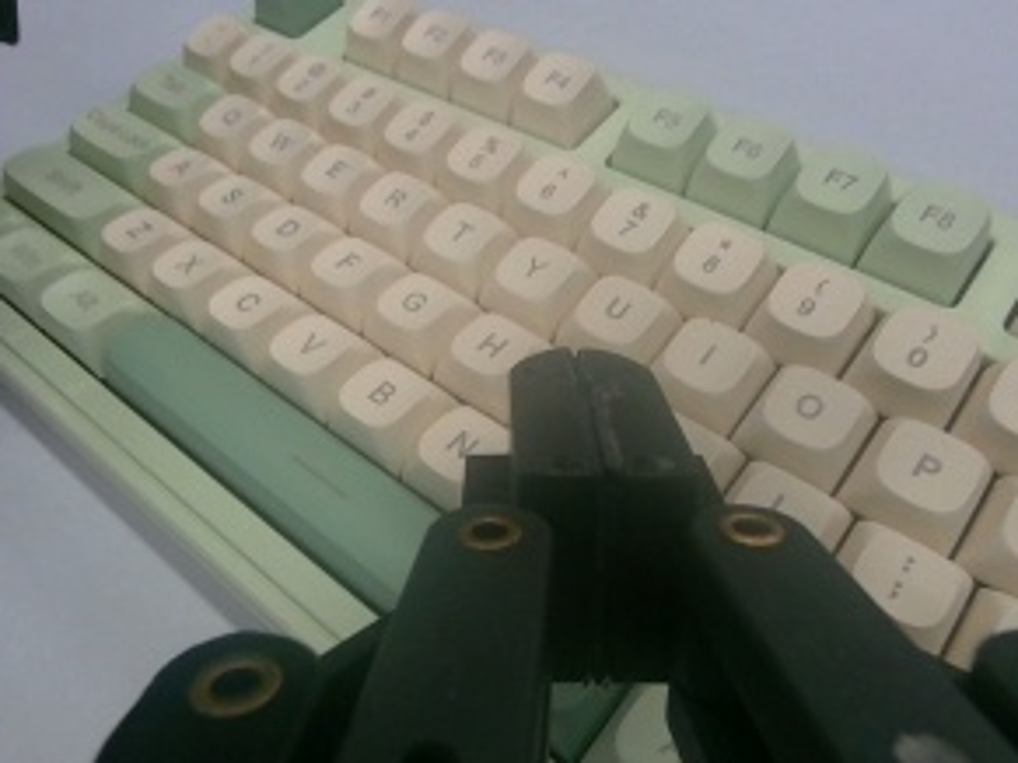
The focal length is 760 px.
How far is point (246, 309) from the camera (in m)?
0.148
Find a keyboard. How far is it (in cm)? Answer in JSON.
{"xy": [376, 201], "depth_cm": 16.1}
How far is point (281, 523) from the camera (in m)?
0.128
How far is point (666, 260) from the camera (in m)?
0.144
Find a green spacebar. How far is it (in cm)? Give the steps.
Location: (337, 505)
Edges: (238, 491), (296, 411)
Apparent span = √((296 - 238)² + (491 - 411)²) = 99 px
Real span ≈ 1.7 cm
Depth = focal length × real span / apparent span = 760 × 1.7 / 99 = 13.1 cm
